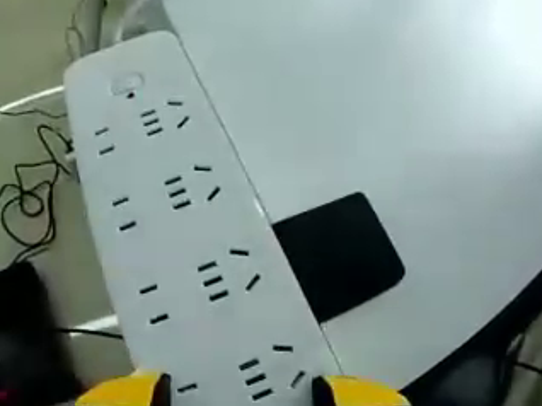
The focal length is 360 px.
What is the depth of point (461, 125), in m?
0.21
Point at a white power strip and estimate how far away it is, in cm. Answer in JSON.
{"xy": [208, 304], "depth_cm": 13.6}
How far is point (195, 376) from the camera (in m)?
0.12
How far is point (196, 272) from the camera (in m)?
0.14
